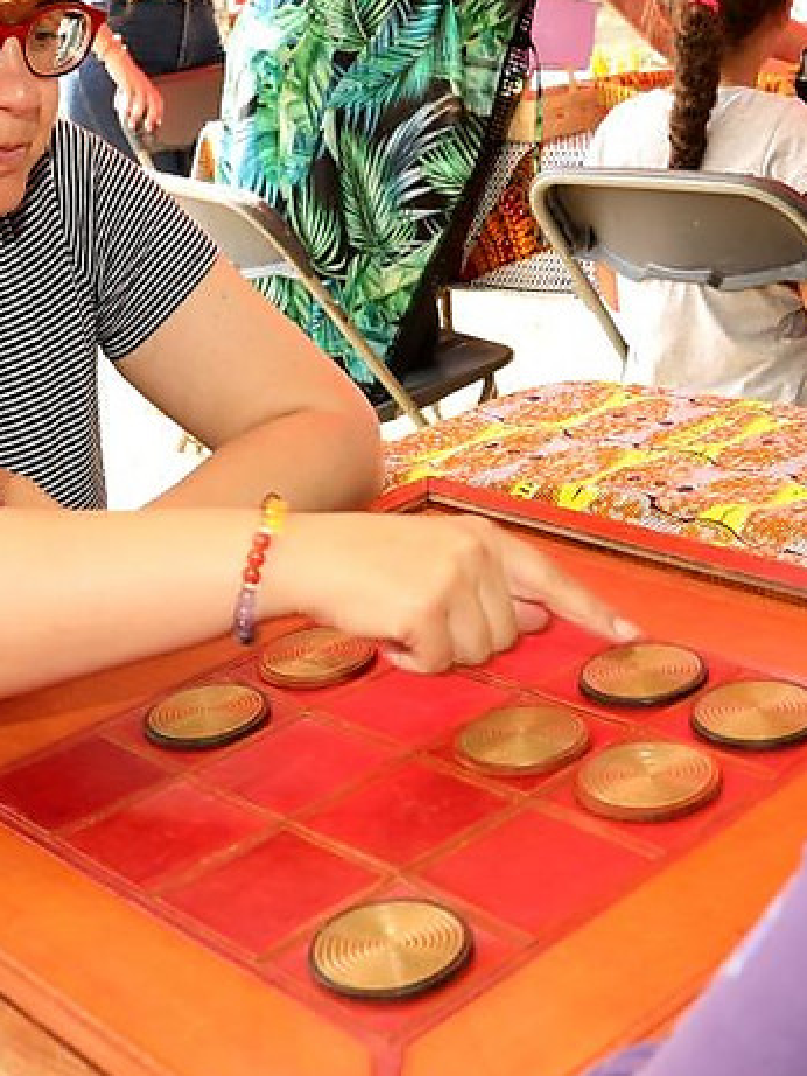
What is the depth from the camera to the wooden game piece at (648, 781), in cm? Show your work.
Edge pixels: (575, 781), (721, 781)
Actual size across the line of sight ≈ 7.6 cm
Size in pixels = 721 − 575 = 146 px
Focal length ≈ 1670 px
Distance from the camera = focal length × actual size ÷ size in pixels = 1670 × 7.6 ÷ 146 = 86.9 cm
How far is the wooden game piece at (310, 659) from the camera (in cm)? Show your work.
Edge pixels: (260, 657), (375, 657)
Actual size across the line of sight ≈ 7.4 cm
Size in pixels = 375 − 260 = 115 px
Distance from the camera = focal length × actual size ÷ size in pixels = 1670 × 7.4 ÷ 115 = 107.5 cm
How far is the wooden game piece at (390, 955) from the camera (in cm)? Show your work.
Edge pixels: (308, 949), (473, 949)
Actual size across the line of sight ≈ 7.5 cm
Size in pixels = 473 − 308 = 165 px
Distance from the camera = focal length × actual size ÷ size in pixels = 1670 × 7.5 ÷ 165 = 75.9 cm
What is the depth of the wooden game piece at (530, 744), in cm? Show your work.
Edge pixels: (454, 742), (590, 737)
Actual size across the line of sight ≈ 7.5 cm
Size in pixels = √((590 − 454)² + (742 − 737)²) = 136 px
Distance from the camera = focal length × actual size ÷ size in pixels = 1670 × 7.5 ÷ 136 = 92.1 cm
